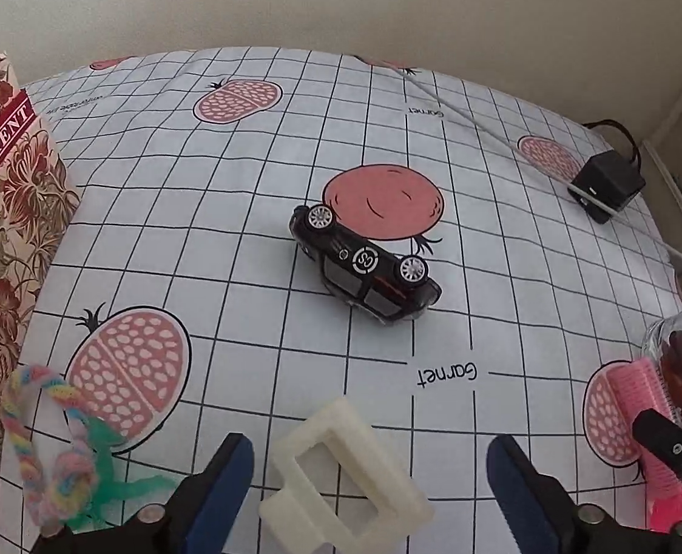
Prompt: Compute the depth difference, point (471, 48) minus point (243, 407).
Response: 205 millimeters.

Prompt: Can you tell me whether point (496, 466) or point (356, 259) is closer to the camera?
Response: Point (496, 466).

Prompt: Depth of point (127, 443) from the viewer?
Response: 124 millimeters.

Prompt: Can you tell how far point (561, 331) is from the camera?
Response: 177 millimeters.

Prompt: In this picture, how far from the camera is point (360, 508)?
Response: 122 millimeters.

Prompt: what is distance between point (360, 508) and point (561, 331)
Response: 141 millimeters.

Prompt: Calculate the distance from point (243, 407) to point (471, 48).
Response: 416 millimeters.

